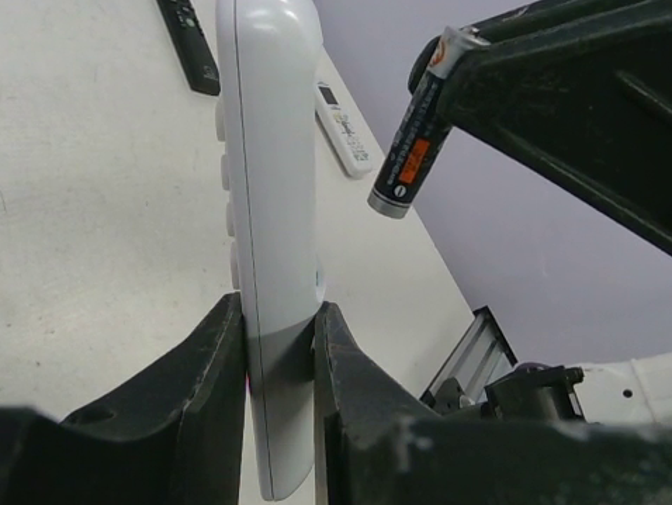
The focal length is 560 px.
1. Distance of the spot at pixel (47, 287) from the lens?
30.1 centimetres.
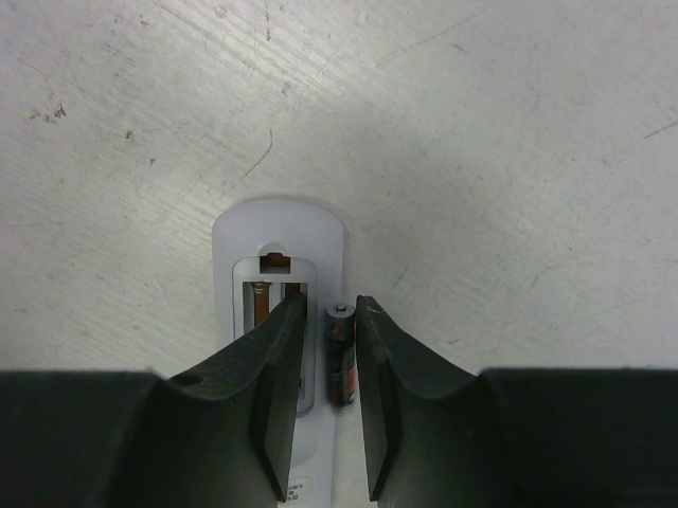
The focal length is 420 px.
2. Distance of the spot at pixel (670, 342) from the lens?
17.2 centimetres.
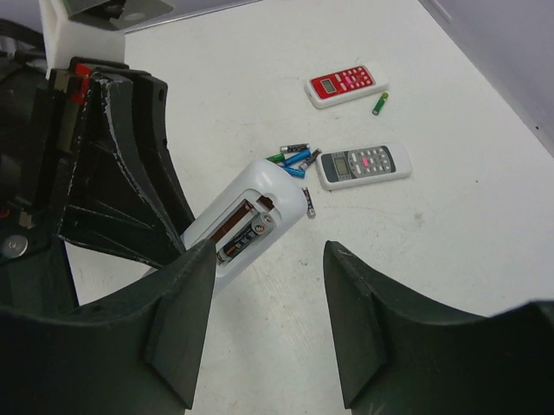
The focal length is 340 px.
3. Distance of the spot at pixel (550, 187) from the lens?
49.9 centimetres.
